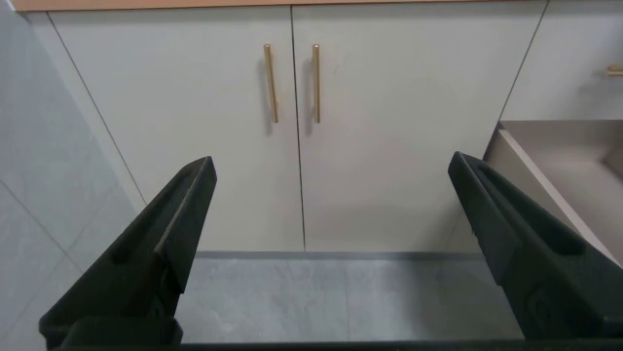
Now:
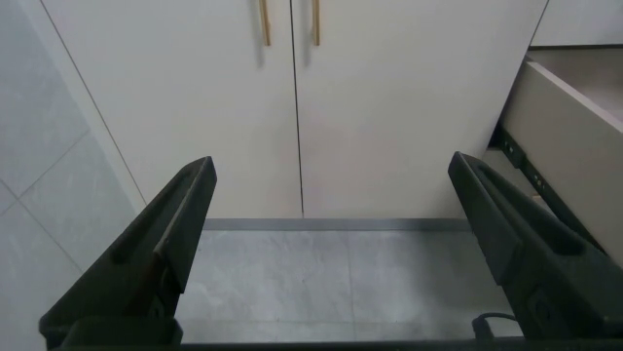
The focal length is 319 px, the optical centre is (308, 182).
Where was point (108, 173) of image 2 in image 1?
[132, 217]
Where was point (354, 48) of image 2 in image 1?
[350, 120]
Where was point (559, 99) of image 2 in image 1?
[523, 170]
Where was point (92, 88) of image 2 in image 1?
[122, 149]
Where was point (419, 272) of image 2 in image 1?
[409, 300]
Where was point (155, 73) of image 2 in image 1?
[177, 139]
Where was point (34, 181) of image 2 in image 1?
[75, 236]
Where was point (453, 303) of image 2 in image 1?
[439, 329]
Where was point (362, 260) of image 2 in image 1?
[358, 288]
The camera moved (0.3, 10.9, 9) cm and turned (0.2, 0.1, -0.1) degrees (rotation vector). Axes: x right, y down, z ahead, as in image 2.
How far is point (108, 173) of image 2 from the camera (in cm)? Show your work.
In image 1: (132, 217)
Lens distortion: small
Corrected for the turn = (132, 217) rotated by (-0.2, -0.1, 0.1) degrees = (131, 218)
Parallax in y = 218 - 173 = 45 px
Pixels from centre = 218 - 182 = 36 px
Depth = (focal length * move down - pixels from centre * move ahead) / parallax = (319 * 10.9 - 36 * 9) / 45 = (3477.1 - 324) / 45 = 3153.1 / 45 = 70.1 cm
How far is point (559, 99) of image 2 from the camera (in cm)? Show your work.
In image 1: (523, 170)
Lens distortion: small
Corrected for the turn = (523, 170) rotated by (-0.2, -0.1, 0.1) degrees = (522, 172)
Parallax in y = 172 - 99 = 73 px
Pixels from centre = 172 - 182 = -10 px
Depth = (focal length * move down - pixels from centre * move ahead) / parallax = (319 * 10.9 - (-10) * 9) / 73 = (3477.1 - (-90)) / 73 = 3567.1 / 73 = 48.9 cm
